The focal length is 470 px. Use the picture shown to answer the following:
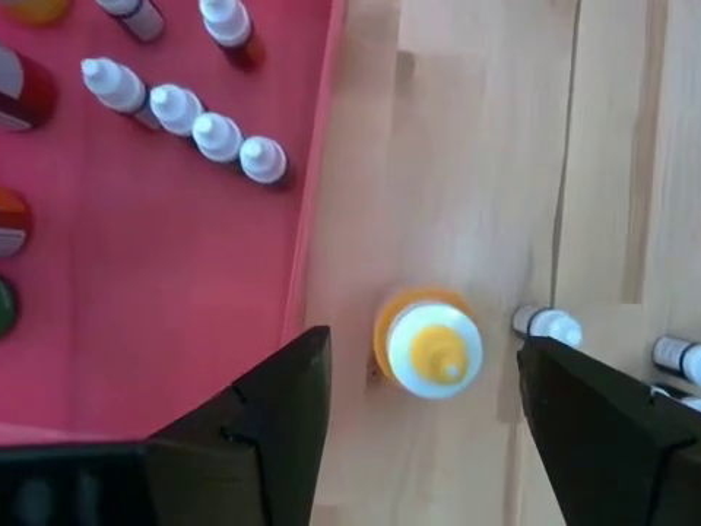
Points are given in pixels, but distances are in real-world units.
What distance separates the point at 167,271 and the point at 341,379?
97 mm

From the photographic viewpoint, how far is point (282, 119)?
229mm

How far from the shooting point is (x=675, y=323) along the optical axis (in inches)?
8.66

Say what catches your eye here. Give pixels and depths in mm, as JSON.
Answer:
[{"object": "pink tray", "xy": [136, 322], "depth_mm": 232}, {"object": "upright yellow-orange food coloring bottle", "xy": [427, 347], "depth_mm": 126}]

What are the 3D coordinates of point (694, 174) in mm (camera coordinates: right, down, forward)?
(170, -44, 220)

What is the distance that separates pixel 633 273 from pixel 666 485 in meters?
0.19

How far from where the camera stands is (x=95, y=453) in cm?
3.7

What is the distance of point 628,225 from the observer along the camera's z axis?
0.22 meters

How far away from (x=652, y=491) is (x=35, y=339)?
10.12 inches

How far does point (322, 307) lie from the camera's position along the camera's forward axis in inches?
8.98

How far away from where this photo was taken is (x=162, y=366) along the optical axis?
9.11 inches

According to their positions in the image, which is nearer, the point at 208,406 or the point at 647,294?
the point at 208,406

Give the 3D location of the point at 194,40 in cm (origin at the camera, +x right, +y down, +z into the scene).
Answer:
(-7.4, -10.6, 23.1)

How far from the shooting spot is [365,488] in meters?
0.23

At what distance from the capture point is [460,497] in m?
0.23

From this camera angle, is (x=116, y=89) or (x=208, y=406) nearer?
(x=208, y=406)

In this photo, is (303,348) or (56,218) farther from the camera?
(56,218)

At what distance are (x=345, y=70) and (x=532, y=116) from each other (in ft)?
0.31
